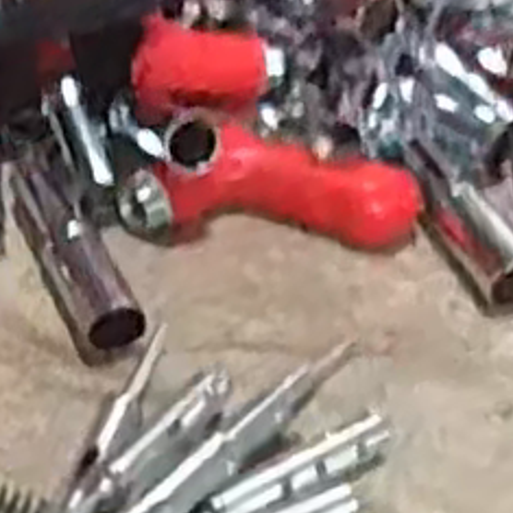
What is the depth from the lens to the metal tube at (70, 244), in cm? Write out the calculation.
Opposite edges: (21, 155), (122, 351)
Physical size parallel to the image plane ≈ 10.5 cm
Size in the image = √((122 - 21)² + (351 - 155)²) = 220 px
Focal length ≈ 1420 px
Distance from the camera = focal length · physical size / size in the image = 1420 · 10.5 / 220 = 67.8 cm
